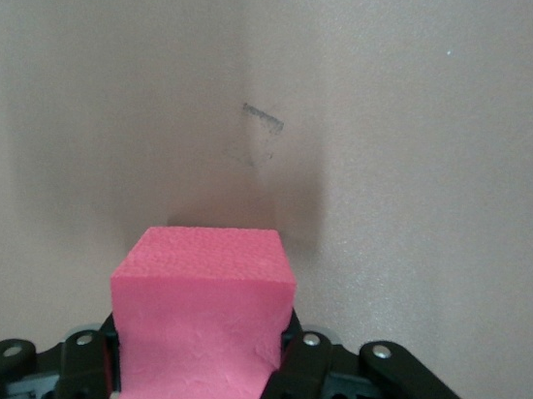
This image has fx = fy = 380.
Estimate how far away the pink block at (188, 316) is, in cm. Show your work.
Actual size ≈ 5.6 cm
Endpoints: (114, 316), (290, 316)
Apparent size = 290 − 114 = 176 px
Distance = focal length × actual size ÷ apparent size = 380 × 5.6 ÷ 176 = 12.1 cm
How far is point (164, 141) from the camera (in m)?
0.17
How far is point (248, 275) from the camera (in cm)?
12.0
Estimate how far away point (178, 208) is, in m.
0.18
